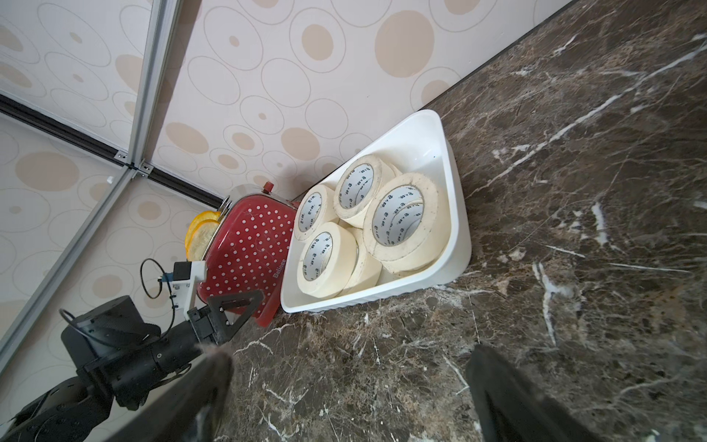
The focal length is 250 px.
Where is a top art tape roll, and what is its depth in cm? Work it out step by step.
Position in the image: (421, 232)
Endpoints: (377, 259), (438, 188)
Size in the image = sqrt((438 - 377)**2 + (259 - 188)**2) = 94 px
Physical size ~ 10.6 cm
Distance from the camera = focal length * physical size / size in the image = 250 * 10.6 / 94 = 28.2 cm
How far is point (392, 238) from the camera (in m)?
0.335
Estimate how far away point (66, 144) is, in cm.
66.2
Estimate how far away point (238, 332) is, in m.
0.704
